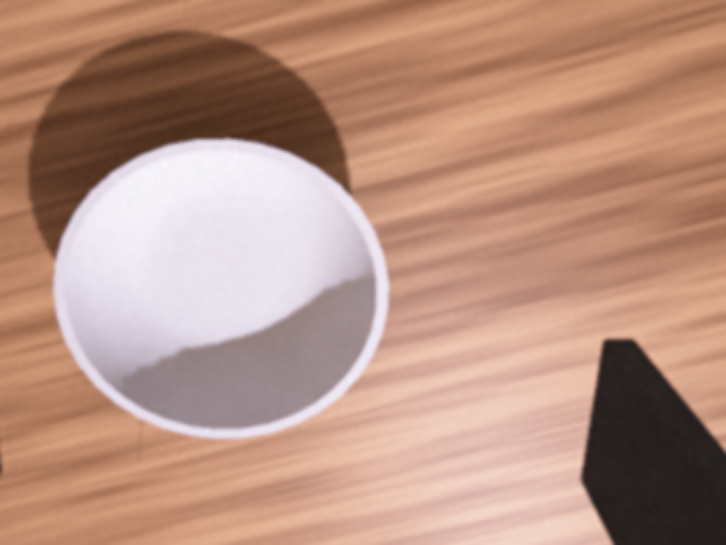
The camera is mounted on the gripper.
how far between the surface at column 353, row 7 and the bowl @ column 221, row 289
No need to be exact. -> Approximately 0.09 meters
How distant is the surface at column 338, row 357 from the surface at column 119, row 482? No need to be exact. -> Approximately 0.09 meters
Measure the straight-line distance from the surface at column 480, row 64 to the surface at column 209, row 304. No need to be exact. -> Approximately 0.11 meters
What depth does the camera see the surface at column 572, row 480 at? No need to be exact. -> Approximately 0.28 meters
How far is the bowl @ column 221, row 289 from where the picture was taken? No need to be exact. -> Approximately 0.23 meters
